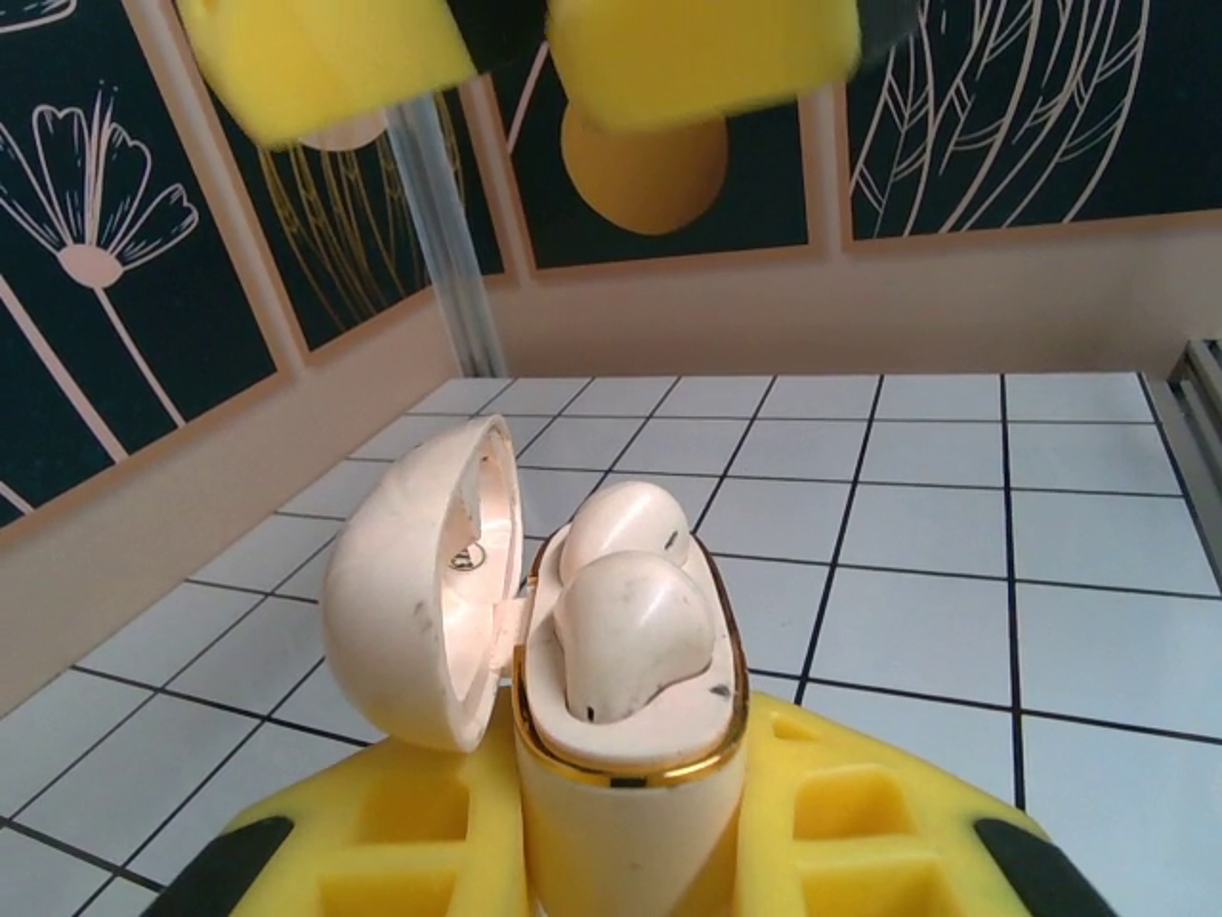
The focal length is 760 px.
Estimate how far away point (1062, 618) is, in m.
0.401
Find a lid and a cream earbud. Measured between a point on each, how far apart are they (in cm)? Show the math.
Lid: pixel (422, 612), depth ≈ 6.1 cm
Cream earbud: pixel (634, 619), depth ≈ 6.6 cm
Difference across the image ≈ 1.7 cm
Depth difference = 6.6 − 6.1 = 0.5 cm
Distance = √(difference across the image² + depth difference²) = √(1.7² + 0.5²) = 1.8 cm
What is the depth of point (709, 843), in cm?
6.4
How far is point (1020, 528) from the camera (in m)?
0.472
